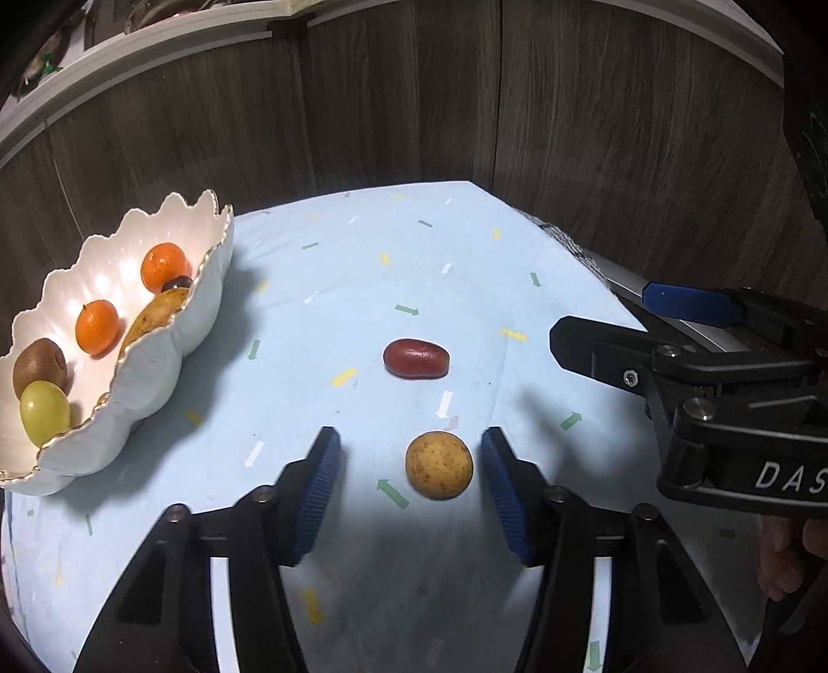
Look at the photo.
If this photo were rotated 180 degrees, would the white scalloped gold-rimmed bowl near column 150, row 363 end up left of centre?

no

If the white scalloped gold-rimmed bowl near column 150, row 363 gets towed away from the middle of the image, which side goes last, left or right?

right

